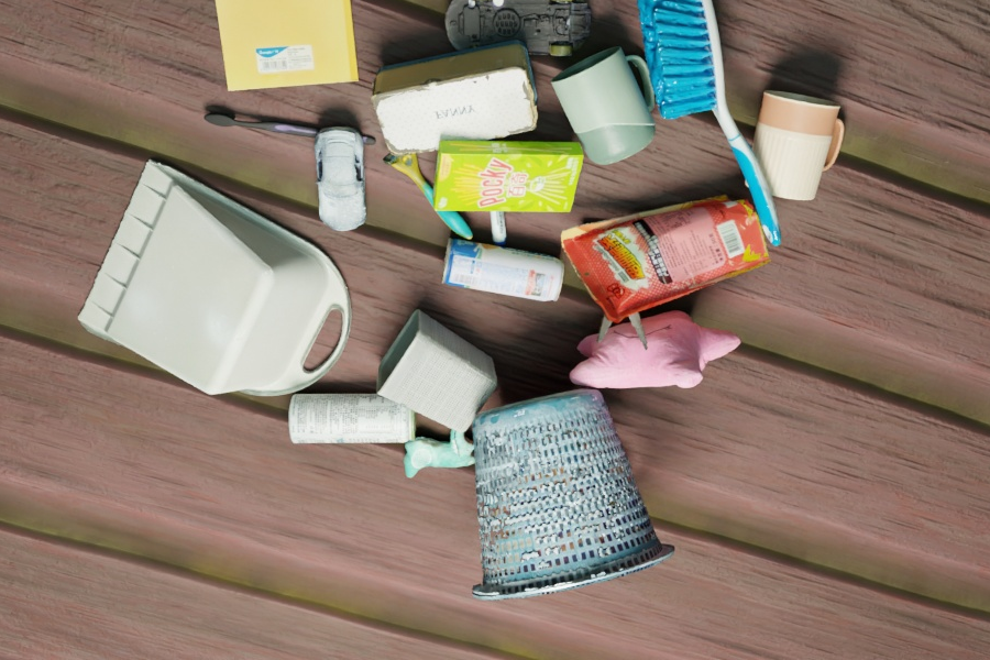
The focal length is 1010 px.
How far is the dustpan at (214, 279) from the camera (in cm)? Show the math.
Opposite edges: (112, 240), (338, 359)
True span across the line of sight ≈ 29.7 cm
Span in pixels = √((338 − 112)² + (359 − 240)²) = 255 px
Distance = focal length × true span ÷ span in pixels = 1010 × 29.7 ÷ 255 = 117.6 cm
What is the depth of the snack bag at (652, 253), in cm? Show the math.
Opposite edges: (582, 282), (757, 214)
True span across the line of sight ≈ 20.8 cm
Span in pixels = √((757 − 582)² + (282 − 214)²) = 188 px
Distance = focal length × true span ÷ span in pixels = 1010 × 20.8 ÷ 188 = 111.7 cm
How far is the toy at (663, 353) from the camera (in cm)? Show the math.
Opposite edges: (578, 347), (740, 344)
True span across the line of sight ≈ 18.4 cm
Span in pixels = √((740 − 578)² + (347 − 344)²) = 162 px
Distance = focal length × true span ÷ span in pixels = 1010 × 18.4 ÷ 162 = 114.7 cm
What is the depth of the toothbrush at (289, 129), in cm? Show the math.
Opposite edges: (204, 116), (374, 142)
True span across the line of sight ≈ 19.2 cm
Span in pixels = √((374 − 204)² + (142 − 116)²) = 172 px
Distance = focal length × true span ÷ span in pixels = 1010 × 19.2 ÷ 172 = 112.7 cm
